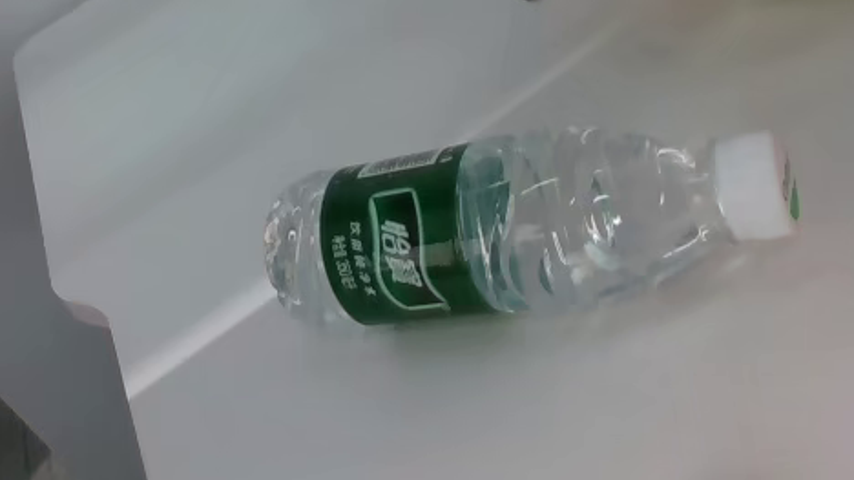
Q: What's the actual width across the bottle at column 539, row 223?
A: Just about 6.0cm.
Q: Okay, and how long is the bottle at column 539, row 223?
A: Somewhere around 18.6cm.
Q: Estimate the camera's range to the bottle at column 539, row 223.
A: 36.0cm or so.
